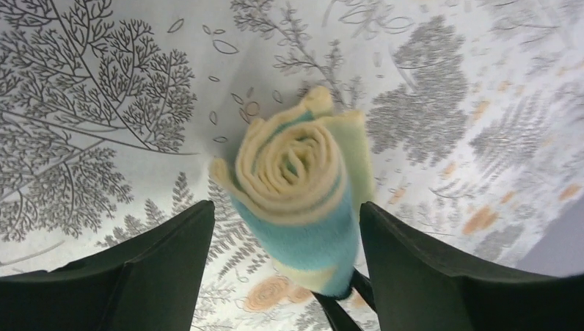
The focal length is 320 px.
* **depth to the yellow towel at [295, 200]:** 13.6 cm.
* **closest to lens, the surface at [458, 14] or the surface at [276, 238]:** The surface at [276, 238].
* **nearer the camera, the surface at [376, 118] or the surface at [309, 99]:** The surface at [309, 99].
